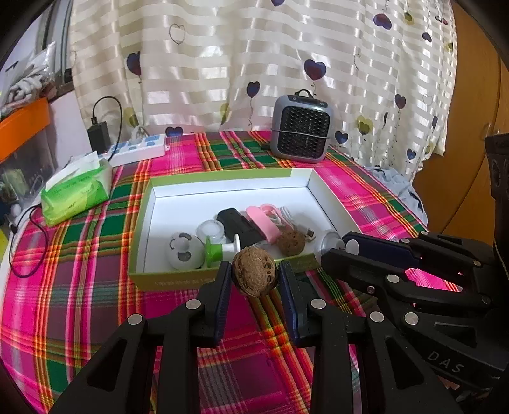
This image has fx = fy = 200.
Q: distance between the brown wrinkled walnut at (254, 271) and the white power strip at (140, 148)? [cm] Around 36.2 cm.
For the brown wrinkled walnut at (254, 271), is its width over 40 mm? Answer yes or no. No
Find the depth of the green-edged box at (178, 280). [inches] Somewhere near 6.0 in.
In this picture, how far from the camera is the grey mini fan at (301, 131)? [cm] It's about 33.8 cm away.
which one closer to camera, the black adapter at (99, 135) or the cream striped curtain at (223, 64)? The black adapter is nearer the lens.
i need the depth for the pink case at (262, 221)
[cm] Close to 21.2 cm.
